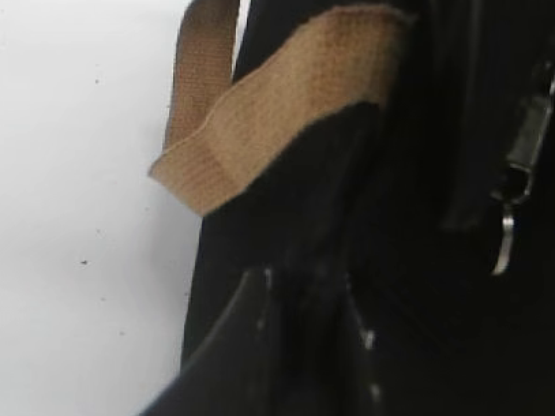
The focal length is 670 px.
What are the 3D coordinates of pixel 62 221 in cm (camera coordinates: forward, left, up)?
(33.5, 10.5, -0.6)

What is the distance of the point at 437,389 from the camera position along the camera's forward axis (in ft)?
0.27

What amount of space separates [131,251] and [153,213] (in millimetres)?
23

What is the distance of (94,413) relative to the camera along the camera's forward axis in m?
0.28

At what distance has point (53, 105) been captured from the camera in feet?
1.23

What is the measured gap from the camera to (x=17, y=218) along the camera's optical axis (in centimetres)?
33.5

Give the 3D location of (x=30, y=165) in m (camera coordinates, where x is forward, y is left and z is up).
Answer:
(0.353, 0.128, 0.022)

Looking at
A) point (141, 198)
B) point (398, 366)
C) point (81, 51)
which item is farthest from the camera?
point (81, 51)

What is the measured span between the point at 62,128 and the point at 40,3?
0.354 feet

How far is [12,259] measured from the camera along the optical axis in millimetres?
323

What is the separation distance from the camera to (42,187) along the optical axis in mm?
345

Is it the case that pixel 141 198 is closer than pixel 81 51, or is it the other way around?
pixel 141 198

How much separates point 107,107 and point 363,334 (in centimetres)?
30.9

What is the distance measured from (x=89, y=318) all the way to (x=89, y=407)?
3.8 cm

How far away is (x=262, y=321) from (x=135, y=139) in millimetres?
279

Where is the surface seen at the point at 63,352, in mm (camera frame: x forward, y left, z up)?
(299, 91, -61)

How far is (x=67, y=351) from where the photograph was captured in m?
0.30

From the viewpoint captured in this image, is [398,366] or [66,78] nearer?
[398,366]

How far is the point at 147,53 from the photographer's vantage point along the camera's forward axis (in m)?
0.40

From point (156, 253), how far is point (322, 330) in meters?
0.23

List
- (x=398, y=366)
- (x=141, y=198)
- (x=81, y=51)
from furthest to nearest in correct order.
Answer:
(x=81, y=51) → (x=141, y=198) → (x=398, y=366)

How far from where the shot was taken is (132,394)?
289 mm
